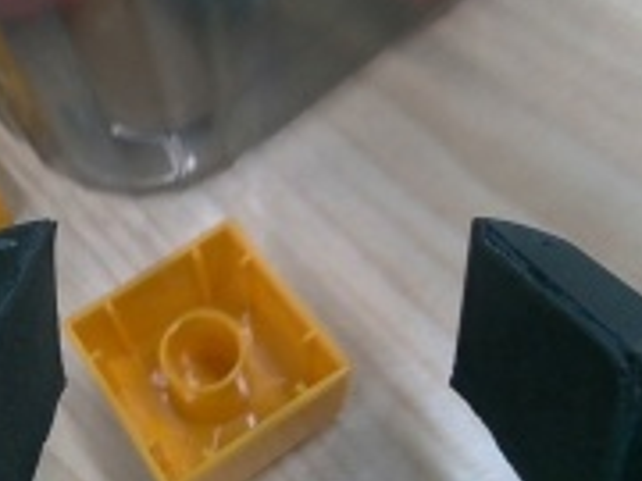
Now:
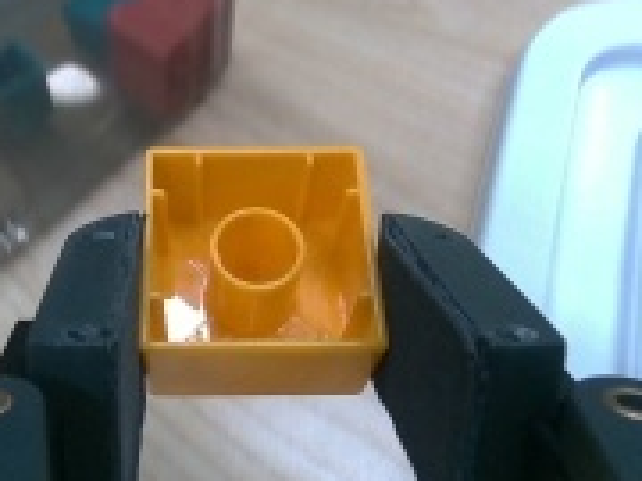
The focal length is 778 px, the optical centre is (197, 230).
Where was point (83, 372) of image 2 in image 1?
on the gripper
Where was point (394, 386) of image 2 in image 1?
on the gripper
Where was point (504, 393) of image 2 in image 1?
on the gripper
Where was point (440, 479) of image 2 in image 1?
on the gripper
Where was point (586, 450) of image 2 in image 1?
on the gripper
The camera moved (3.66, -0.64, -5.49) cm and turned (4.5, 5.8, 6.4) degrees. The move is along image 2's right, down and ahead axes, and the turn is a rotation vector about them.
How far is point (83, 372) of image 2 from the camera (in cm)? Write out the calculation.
Match in image 1: it moves with the camera, so can't triangulate
Depth ≈ 7.3 cm
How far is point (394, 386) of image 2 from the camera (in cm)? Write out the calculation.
Match in image 1: it moves with the camera, so can't triangulate
Depth ≈ 9.3 cm
